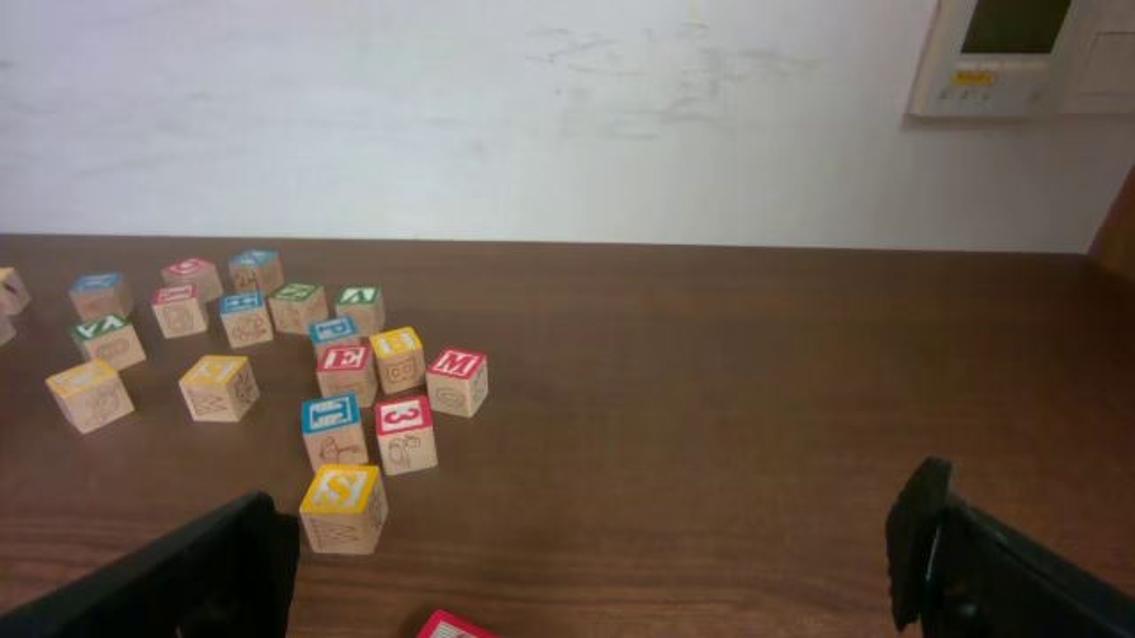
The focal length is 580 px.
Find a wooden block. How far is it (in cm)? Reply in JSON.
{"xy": [344, 507], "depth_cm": 27.2}
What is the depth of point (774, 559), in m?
0.29
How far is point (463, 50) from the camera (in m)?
0.54
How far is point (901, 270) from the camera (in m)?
0.59
